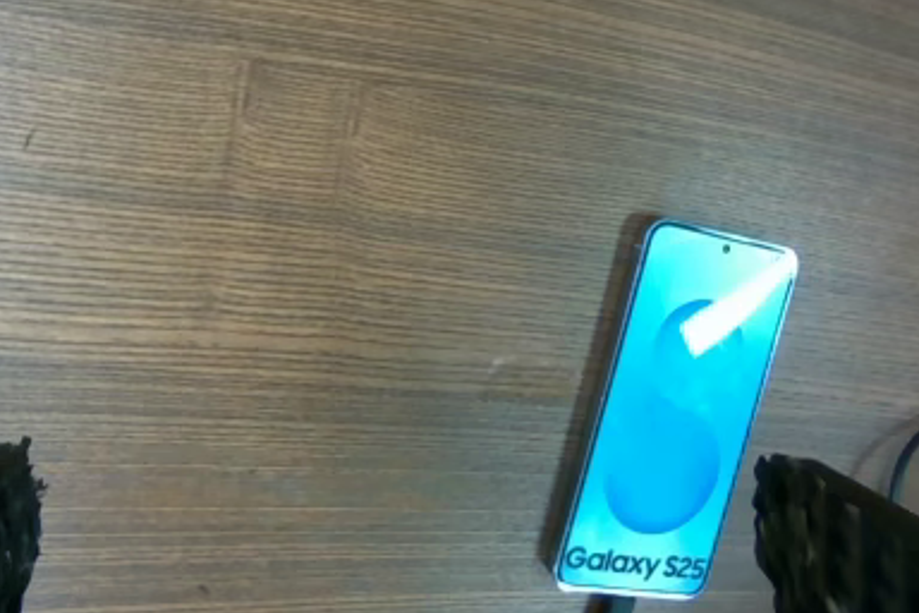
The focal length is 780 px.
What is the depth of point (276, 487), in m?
0.266
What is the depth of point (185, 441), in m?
0.255
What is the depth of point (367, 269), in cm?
26.5
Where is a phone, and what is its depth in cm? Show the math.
Location: (711, 288)
Endpoints: (624, 596), (726, 234)
Apparent span = √((726 - 624)² + (596 - 234)²) = 376 px
Actual span ≈ 14.7 cm
Depth = focal length · actual span / apparent span = 780 · 14.7 / 376 = 30.5 cm
